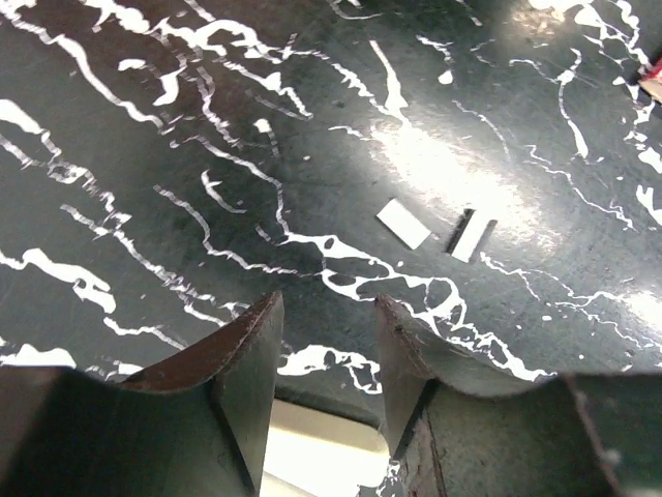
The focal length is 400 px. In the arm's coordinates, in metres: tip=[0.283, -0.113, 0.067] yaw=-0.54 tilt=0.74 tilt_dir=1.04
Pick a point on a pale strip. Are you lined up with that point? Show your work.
Pale strip: pixel (403, 223)
Going straight down, the gripper lands at: (329, 275)
Error right in the image ≈ 0.037 m
Error up in the image ≈ 0.028 m
Image right, in the arm's axes = (cos(yaw), sin(yaw)) = (cos(-0.54), sin(-0.54)) = (0.858, -0.514)
Image up, in the arm's axes = (-sin(yaw), cos(yaw)) = (0.514, 0.858)
Move = error right × image right + error up × image up = 0.037 × (0.858, -0.514) + 0.028 × (0.514, 0.858) = (0.046, 0.005) m
Target = tip + move = (0.283, -0.113) + (0.046, 0.005) = (0.329, -0.108) m
Distance to move = √(0.046² + 0.005²) = 0.046 m
Lined up (within 0.02 m)? 0.046 ≥ 0.02, so no
